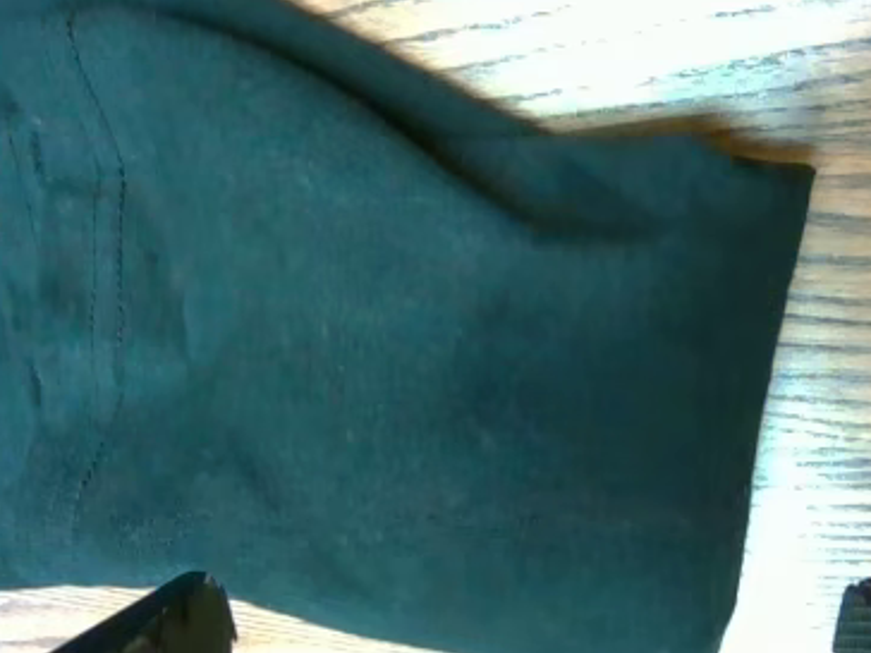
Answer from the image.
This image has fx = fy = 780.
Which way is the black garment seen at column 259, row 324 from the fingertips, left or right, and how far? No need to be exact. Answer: left: 7 centimetres
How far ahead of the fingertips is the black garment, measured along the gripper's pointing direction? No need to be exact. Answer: 11 centimetres
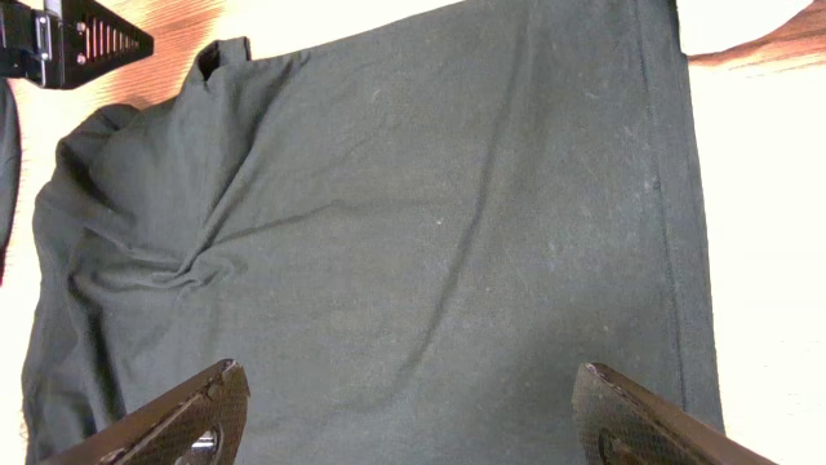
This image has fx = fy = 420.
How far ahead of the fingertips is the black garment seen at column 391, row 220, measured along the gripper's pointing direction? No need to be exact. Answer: 22 centimetres
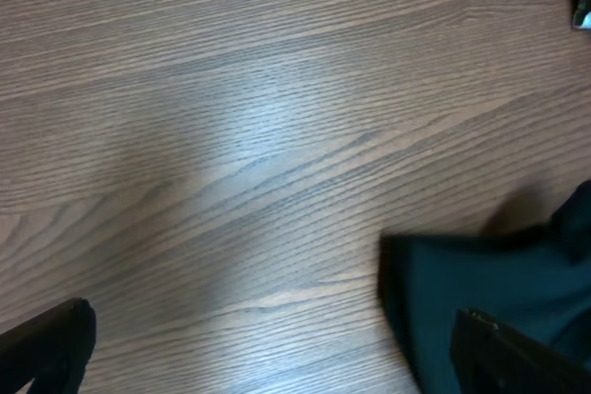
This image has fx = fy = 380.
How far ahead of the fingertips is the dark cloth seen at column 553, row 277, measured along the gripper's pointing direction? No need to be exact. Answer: 18 centimetres
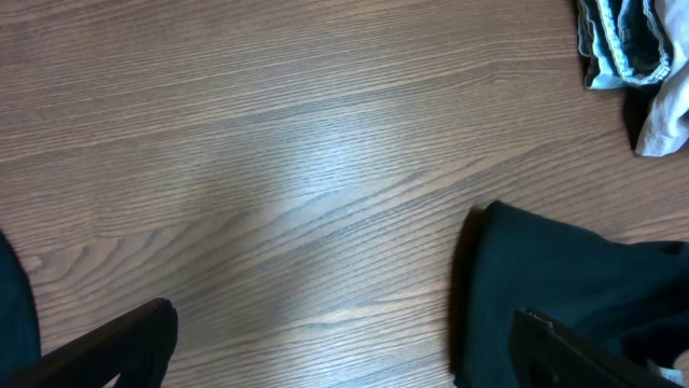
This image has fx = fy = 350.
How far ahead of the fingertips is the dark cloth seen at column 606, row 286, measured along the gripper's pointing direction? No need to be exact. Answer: 19 centimetres
